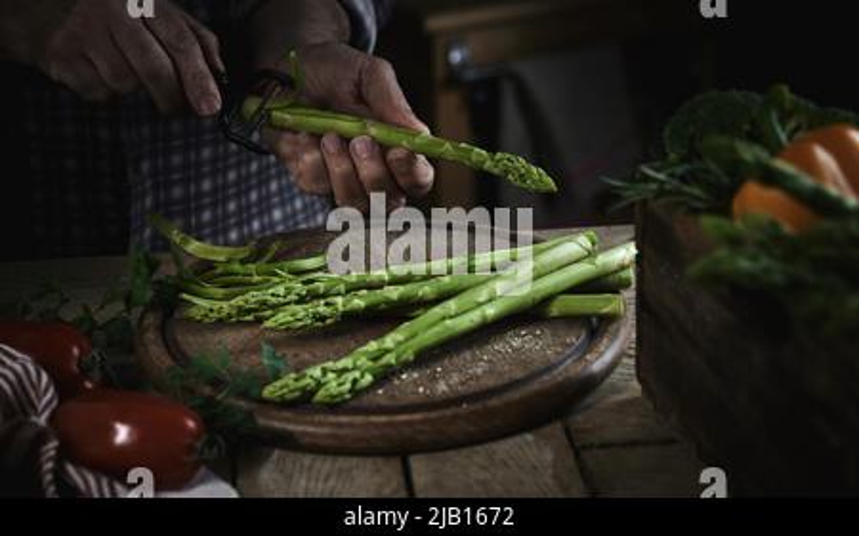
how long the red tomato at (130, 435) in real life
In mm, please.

approx. 77mm

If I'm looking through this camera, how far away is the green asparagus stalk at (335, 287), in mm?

approx. 1166mm

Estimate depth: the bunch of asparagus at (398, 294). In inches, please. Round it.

approx. 45in

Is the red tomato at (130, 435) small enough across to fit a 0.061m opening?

yes

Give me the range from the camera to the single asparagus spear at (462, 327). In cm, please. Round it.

approx. 112cm

